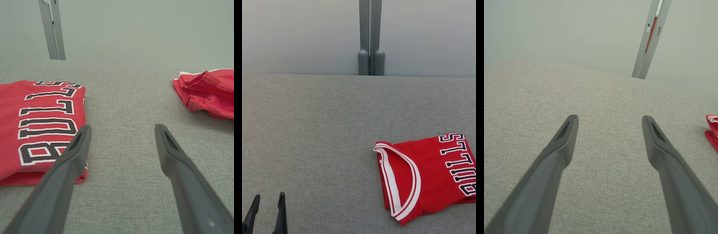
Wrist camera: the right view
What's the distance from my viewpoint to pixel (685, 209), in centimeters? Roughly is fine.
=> 6 cm
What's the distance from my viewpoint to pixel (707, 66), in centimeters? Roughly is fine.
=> 76 cm
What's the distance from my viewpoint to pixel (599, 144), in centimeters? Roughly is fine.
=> 24 cm
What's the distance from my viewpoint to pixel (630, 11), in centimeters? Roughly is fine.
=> 65 cm
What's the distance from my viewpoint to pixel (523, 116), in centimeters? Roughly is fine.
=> 26 cm
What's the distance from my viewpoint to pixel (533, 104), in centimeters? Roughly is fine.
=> 29 cm
